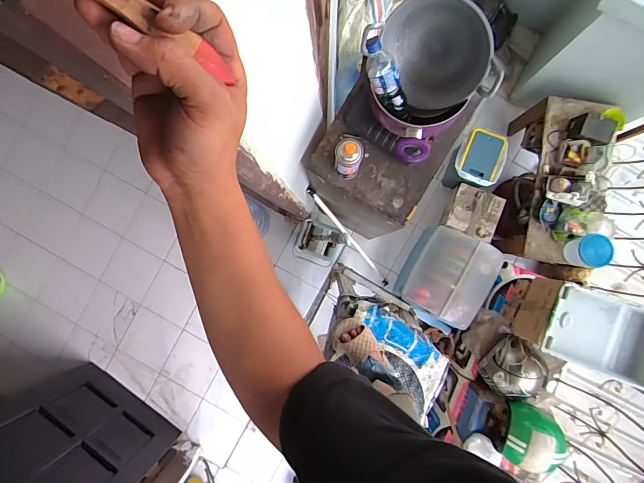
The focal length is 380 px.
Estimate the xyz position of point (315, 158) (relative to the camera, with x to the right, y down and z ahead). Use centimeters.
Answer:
(-2.0, -23.9, 109.2)

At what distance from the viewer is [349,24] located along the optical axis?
190.0cm

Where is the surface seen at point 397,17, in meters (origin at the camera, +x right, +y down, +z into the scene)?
(0.168, -0.504, 0.852)

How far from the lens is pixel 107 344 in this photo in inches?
86.34

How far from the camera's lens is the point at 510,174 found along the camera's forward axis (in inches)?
82.12

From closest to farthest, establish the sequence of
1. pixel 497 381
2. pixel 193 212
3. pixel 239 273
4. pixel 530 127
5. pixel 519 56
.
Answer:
1. pixel 193 212
2. pixel 239 273
3. pixel 497 381
4. pixel 530 127
5. pixel 519 56

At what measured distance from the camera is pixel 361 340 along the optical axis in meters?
1.18

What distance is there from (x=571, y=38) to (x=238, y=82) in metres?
1.91

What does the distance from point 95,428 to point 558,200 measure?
8.225 ft

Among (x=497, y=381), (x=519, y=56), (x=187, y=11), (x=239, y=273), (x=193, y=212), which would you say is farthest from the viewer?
(x=519, y=56)

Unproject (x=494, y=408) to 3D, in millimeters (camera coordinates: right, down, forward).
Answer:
(830, 802, 1815)

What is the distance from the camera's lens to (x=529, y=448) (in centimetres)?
165.9

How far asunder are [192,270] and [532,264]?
89.41 inches

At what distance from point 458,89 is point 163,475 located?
2169 mm

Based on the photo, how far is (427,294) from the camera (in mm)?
1882

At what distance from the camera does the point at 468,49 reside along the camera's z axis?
841mm

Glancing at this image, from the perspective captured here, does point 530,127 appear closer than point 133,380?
Yes

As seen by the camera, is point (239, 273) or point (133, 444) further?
point (133, 444)

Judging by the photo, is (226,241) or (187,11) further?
(226,241)

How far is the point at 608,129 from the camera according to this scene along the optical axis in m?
1.77

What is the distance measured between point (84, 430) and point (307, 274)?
1.34 metres

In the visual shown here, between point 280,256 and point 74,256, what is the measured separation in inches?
47.87

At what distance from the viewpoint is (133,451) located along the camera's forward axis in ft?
6.29
